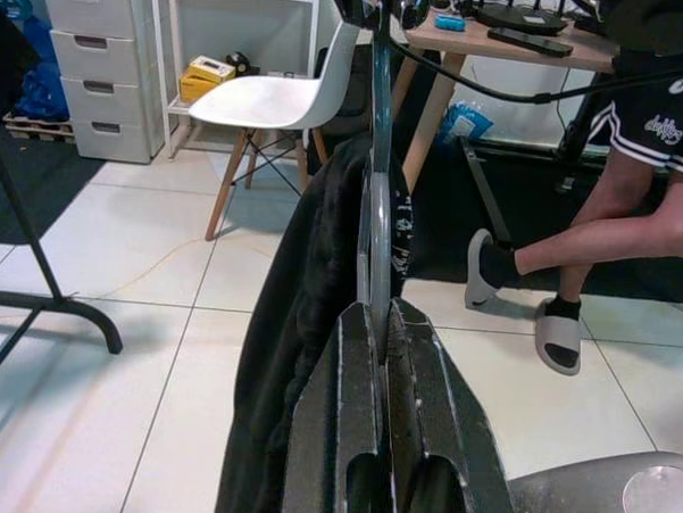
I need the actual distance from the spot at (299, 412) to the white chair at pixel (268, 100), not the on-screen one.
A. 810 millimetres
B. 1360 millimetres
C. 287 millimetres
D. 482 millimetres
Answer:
B.
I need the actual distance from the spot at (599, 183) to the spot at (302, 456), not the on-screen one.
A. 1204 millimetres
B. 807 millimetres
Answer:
A.
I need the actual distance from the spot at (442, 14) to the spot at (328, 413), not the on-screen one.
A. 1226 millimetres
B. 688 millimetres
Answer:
A.
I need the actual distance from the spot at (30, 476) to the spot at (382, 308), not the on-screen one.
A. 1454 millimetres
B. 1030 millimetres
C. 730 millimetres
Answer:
B.
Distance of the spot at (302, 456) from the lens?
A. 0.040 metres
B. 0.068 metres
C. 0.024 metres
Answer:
B.
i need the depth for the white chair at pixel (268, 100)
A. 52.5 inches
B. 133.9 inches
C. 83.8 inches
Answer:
A.
